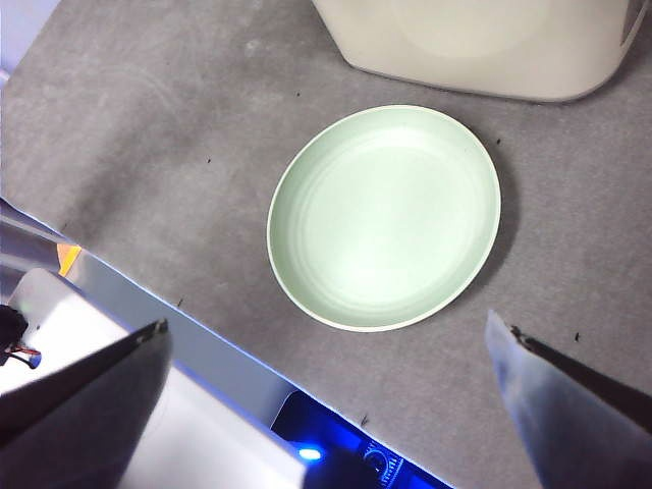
is the plate at [387, 218] closer than 20 inches to the camera
(yes/no)
Answer: yes
Depth-wise, which is further back, the point at [350, 323] or the point at [252, 134]? Reply in plain English.
Answer: It's the point at [252, 134].
Give me the direct distance from the point at [439, 295] to the plate at [387, 218]. Reply in plain English.
Answer: approx 3.3 inches
So how far away from us is the point at [112, 235] in this picture? Reply in plain English.
Answer: Somewhere near 20.7 inches.
